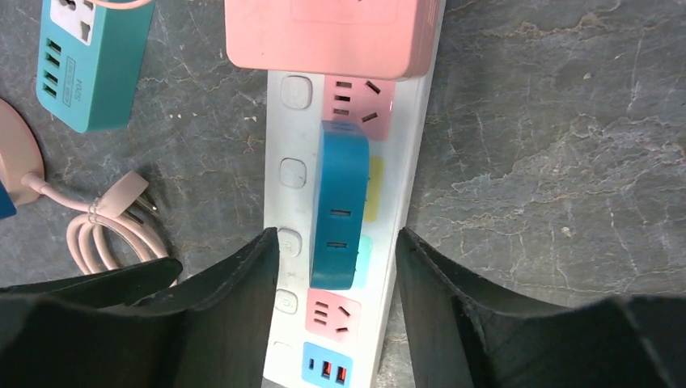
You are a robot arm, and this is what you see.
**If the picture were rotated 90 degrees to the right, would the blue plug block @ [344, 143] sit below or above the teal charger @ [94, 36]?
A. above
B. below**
B.

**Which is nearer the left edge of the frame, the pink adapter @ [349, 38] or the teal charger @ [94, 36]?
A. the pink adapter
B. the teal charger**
B.

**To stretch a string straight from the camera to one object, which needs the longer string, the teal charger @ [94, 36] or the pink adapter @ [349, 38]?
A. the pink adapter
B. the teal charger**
B.

